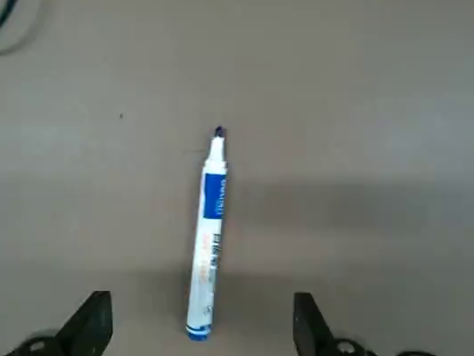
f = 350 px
Query: the marker at column 208, row 238 how wide
Answer in a sentence.
Result: Edge to edge, the marker at column 208, row 238 spans 0.6 inches.
Query: What's the overall length of the marker at column 208, row 238? Answer in a sentence.
Result: The longest side of the marker at column 208, row 238 is approximately 5.4 inches.
